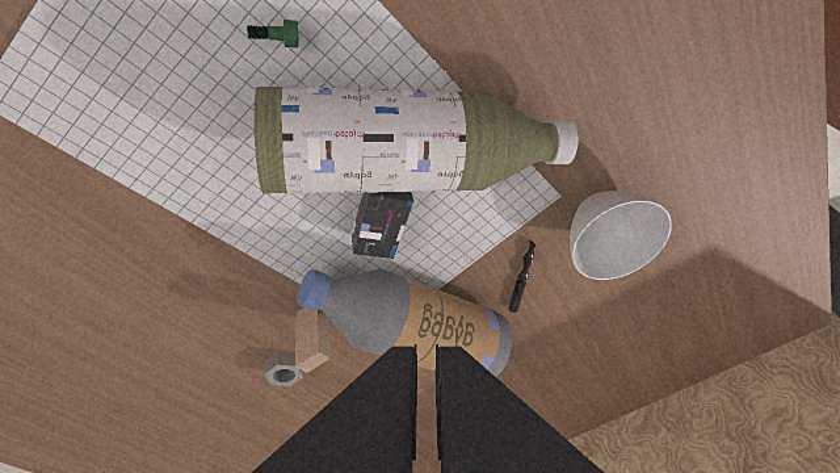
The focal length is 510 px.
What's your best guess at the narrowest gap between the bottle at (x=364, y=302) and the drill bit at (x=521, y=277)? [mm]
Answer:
18 mm.
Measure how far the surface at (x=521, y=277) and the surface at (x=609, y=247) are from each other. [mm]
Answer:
82 mm.
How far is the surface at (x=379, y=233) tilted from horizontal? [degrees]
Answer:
0°.
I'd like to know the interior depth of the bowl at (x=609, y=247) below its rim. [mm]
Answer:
36 mm.
